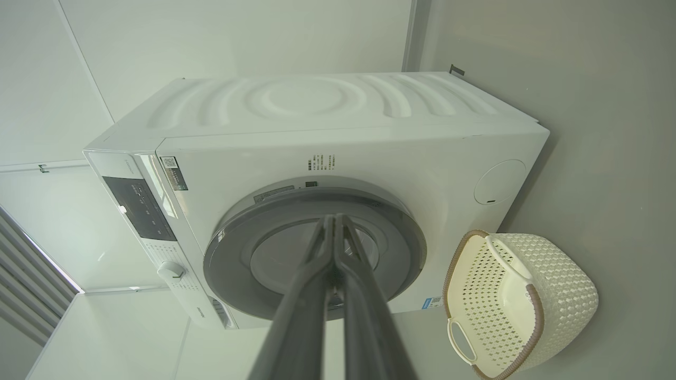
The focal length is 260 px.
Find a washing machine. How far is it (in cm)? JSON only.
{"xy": [243, 156], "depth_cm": 39.9}
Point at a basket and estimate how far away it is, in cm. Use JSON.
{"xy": [519, 267], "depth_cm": 41.5}
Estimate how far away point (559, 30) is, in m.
0.441
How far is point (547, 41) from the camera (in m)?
0.465
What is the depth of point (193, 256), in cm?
54.0
